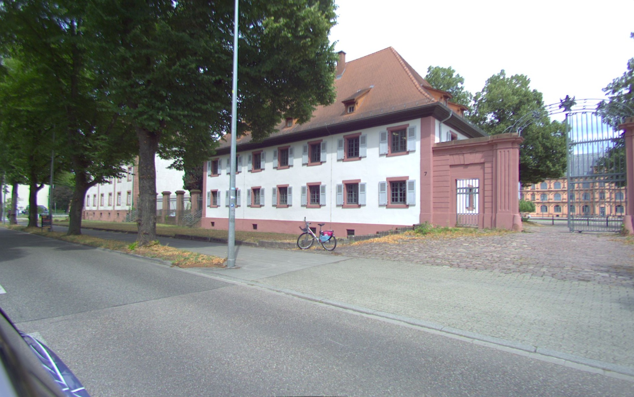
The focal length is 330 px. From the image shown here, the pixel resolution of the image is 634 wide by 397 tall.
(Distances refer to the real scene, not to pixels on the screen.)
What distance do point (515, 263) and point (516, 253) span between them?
148cm

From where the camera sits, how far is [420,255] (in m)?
9.74

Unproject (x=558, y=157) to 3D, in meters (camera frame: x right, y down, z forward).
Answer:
(20.97, -3.30, 28.01)

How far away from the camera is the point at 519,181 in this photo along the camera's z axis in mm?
15389

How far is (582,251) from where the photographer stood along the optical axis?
9765mm

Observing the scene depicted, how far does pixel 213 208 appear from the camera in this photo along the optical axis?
31.7m

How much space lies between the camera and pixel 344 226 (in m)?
21.2

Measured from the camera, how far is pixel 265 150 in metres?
26.9

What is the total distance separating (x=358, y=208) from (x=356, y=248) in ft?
29.6

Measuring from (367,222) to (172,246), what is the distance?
37.3 ft

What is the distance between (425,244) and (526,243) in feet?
11.3

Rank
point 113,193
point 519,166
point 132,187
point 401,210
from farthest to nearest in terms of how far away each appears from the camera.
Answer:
point 113,193, point 132,187, point 401,210, point 519,166

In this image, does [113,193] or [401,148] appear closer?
[401,148]

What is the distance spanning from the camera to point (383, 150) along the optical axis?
64.2ft

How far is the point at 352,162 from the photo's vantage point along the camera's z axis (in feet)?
69.2

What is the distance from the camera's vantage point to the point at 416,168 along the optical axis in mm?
18224

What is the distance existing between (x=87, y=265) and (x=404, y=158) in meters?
15.5

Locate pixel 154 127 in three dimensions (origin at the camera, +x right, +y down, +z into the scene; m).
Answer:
(-5.51, -2.36, 11.50)

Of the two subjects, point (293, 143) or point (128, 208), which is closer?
point (293, 143)

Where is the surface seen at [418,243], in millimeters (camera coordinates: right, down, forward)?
(4048, 1709, 12585)

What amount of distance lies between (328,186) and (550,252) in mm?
14204

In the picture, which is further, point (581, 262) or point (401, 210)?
point (401, 210)

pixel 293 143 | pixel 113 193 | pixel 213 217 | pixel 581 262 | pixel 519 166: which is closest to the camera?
pixel 581 262
